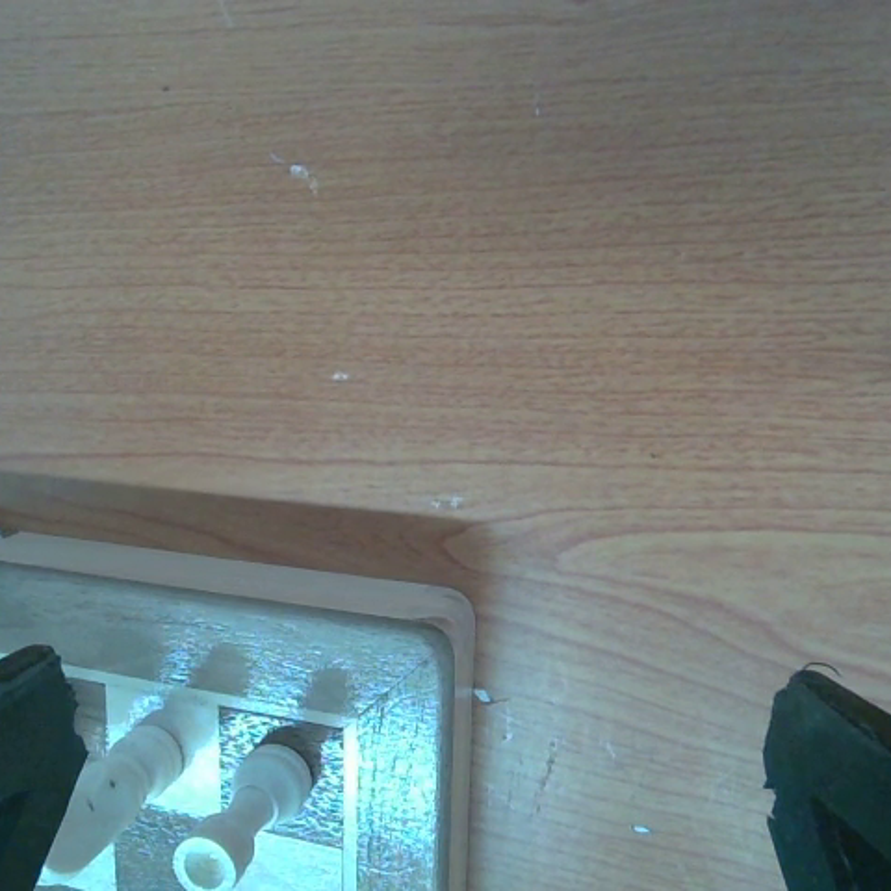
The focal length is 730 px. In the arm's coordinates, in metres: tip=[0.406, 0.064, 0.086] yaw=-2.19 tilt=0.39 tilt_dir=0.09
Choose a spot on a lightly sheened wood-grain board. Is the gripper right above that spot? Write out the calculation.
Lightly sheened wood-grain board: at (593, 316)
Where the gripper would land: (513, 545)
Gap right in the image ≈ 0.015 m
Gap up in the image ≈ 0.051 m
Image right, in the arm's axes = (cos(yaw), sin(yaw)) = (cos(-2.19), sin(-2.19)) = (-0.580, -0.814)
Image up, in the arm's axes = (-sin(yaw), cos(yaw)) = (0.814, -0.580)
Move = gap right × image right + gap up × image up = 0.015 × (-0.580, -0.814) + 0.051 × (0.814, -0.580) = (0.033, -0.042) m
Target = tip + move = (0.406, 0.064) + (0.033, -0.042) = (0.439, 0.022) m
Distance to move = √(0.033² + (-0.042)²) = 0.053 m
Lined up (within 0.02 m)? 0.053 ≥ 0.02, so no
